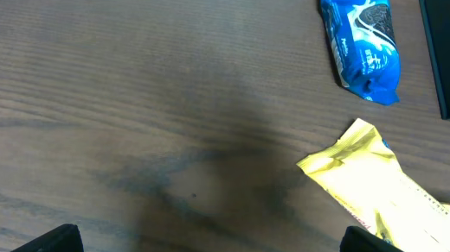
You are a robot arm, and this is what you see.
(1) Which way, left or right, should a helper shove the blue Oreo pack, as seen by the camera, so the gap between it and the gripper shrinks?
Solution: Left
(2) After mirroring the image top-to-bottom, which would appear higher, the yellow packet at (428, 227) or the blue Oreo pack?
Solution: The yellow packet
